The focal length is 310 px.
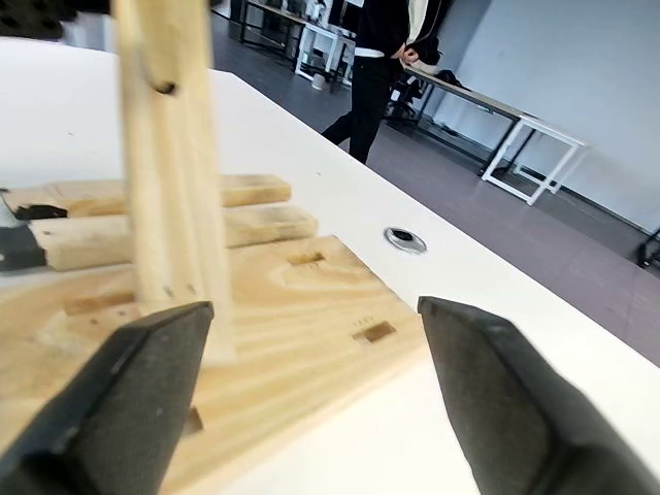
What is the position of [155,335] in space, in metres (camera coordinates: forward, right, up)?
(0.069, -0.038, -0.014)

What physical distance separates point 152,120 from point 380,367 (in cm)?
18.1

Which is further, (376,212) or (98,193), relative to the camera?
(376,212)

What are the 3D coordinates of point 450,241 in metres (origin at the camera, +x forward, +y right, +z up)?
(0.421, 0.165, 0.039)

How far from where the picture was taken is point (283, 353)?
19.1cm

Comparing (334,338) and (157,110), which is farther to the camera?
(334,338)

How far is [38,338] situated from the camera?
0.531 feet

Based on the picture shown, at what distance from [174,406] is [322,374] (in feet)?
0.392

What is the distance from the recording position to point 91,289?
191mm

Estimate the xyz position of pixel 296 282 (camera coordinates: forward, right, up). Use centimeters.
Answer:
(24.2, -2.5, -0.9)

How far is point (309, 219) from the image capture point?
0.307m

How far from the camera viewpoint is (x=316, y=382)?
0.602 ft

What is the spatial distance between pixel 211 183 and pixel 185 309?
80 millimetres

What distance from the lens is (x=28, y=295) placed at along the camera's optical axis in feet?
0.584

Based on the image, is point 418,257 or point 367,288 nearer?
point 367,288

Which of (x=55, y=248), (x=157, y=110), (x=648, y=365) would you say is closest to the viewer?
(x=157, y=110)

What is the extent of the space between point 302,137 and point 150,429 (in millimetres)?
562

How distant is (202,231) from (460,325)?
0.118 m

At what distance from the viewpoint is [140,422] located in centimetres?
6.5

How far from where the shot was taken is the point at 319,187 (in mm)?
432

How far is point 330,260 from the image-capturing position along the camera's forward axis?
27.5 cm

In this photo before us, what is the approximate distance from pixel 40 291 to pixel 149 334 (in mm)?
172

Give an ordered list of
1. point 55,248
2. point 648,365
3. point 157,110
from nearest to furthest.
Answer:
point 157,110 → point 55,248 → point 648,365
